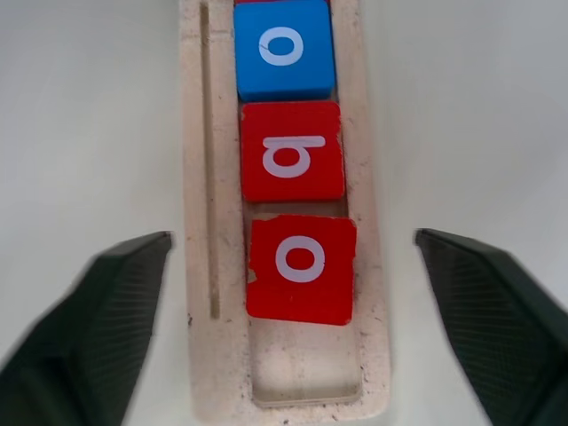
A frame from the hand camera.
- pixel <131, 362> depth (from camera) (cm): 7
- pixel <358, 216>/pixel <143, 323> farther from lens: pixel <358, 216>
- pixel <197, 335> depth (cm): 11
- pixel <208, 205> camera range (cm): 11
